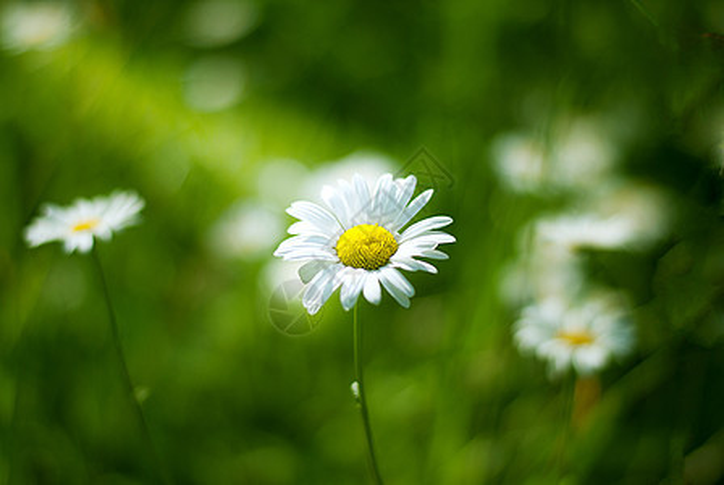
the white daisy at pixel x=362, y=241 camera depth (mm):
238
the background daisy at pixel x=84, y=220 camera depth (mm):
329
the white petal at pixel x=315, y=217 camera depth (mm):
249
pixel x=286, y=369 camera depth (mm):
407
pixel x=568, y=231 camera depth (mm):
391
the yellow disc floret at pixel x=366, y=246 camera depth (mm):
237
